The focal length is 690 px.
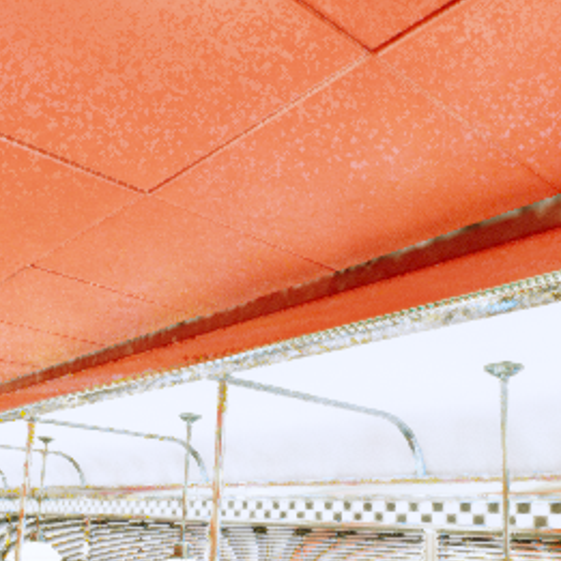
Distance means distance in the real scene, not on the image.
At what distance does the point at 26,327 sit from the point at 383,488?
2.25 m

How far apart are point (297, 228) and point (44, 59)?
30.6 inches

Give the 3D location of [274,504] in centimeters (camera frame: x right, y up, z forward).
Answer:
(-5, -160, 468)

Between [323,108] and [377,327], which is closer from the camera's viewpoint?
[323,108]

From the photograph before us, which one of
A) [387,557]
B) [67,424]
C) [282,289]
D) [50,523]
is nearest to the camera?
[282,289]

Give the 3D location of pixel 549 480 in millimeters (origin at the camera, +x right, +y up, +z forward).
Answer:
(1276, -971, 3245)

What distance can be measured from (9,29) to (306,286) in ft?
3.96

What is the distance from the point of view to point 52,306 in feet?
8.14

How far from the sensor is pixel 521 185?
5.25 feet

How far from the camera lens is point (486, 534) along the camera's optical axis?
11.4ft

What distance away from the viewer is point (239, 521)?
15.9ft

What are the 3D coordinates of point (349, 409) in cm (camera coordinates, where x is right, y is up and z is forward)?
(35, -68, 348)

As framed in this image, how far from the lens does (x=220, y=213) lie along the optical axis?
174cm

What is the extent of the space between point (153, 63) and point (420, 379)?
200cm

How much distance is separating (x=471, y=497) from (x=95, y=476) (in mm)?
4066

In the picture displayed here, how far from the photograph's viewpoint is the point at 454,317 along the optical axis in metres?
1.79

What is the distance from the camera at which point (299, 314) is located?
2.10 metres

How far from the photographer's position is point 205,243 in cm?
193

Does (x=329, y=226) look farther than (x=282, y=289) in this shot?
No

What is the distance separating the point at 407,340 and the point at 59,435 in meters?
3.71

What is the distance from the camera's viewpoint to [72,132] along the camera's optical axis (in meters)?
1.43

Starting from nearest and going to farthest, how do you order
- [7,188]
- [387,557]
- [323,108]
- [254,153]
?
[323,108]
[254,153]
[7,188]
[387,557]
